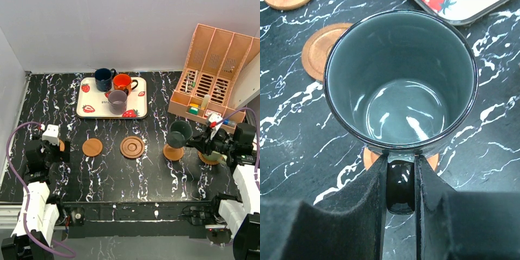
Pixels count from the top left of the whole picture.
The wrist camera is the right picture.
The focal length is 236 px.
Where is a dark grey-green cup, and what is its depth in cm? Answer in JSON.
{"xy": [400, 80], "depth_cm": 18.2}
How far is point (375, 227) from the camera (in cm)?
8.7
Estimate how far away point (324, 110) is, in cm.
31.5
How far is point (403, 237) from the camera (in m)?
0.253
